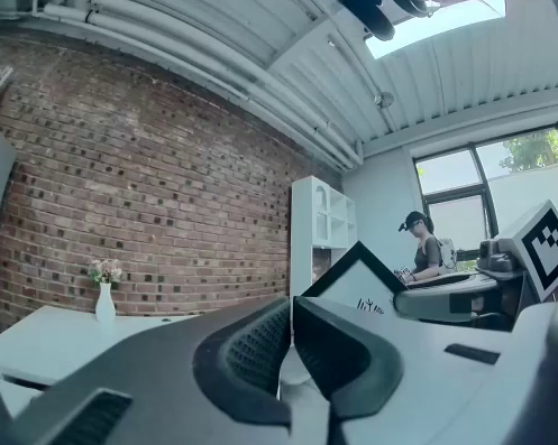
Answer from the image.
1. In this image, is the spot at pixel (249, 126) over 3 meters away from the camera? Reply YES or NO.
NO
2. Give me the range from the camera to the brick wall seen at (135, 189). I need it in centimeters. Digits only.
88.5
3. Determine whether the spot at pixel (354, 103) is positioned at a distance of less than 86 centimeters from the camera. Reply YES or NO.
NO
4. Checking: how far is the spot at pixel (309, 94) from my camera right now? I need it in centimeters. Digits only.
166.0
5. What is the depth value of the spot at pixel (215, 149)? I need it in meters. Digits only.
1.297
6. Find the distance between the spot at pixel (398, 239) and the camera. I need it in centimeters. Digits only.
204.7
